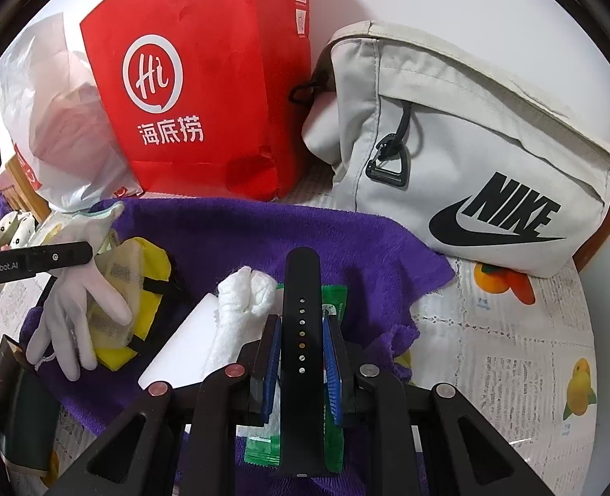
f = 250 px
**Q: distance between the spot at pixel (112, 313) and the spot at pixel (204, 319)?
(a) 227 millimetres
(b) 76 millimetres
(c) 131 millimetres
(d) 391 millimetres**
b

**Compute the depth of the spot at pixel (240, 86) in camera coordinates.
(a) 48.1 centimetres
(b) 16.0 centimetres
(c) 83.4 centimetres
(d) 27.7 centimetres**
b

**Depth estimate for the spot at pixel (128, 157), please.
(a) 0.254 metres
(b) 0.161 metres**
a

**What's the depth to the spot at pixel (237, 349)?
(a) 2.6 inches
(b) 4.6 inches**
b

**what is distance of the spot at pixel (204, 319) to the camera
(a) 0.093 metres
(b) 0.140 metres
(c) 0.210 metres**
b

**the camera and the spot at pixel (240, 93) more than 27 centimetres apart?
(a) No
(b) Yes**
a

